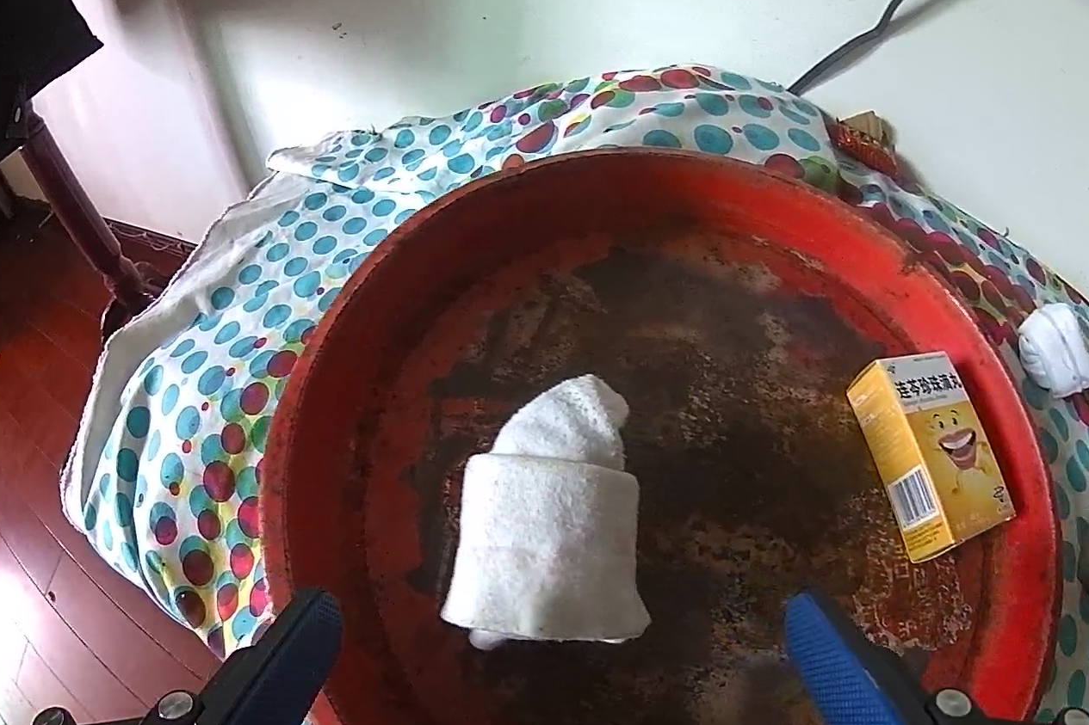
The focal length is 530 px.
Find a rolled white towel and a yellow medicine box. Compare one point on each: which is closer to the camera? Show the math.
Rolled white towel: pixel (545, 526), depth ≈ 13.8 cm
Yellow medicine box: pixel (932, 447), depth ≈ 18.2 cm
Comparison: 13.8 < 18.2
Closer: rolled white towel
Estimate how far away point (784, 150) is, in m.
0.279
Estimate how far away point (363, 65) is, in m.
0.432
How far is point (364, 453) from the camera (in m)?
0.192
